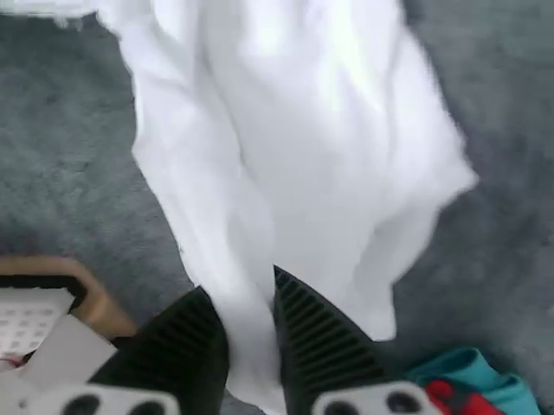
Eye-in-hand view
Prompt: Please estimate how far pixel (86, 192) lies from pixel (338, 244). Report lengths in mm. Leave out the unit.
Response: 137

Prompt: What's the depth of pixel (344, 162) in this frame in mm? Leave out the unit.
Response: 188

Prompt: Give me the depth of pixel (483, 356). Report lengths in mm. Leave out the unit.
Response: 240

Prompt: So how far away from us is pixel (86, 192) in this picture in mm? Leave out the unit.
Response: 210

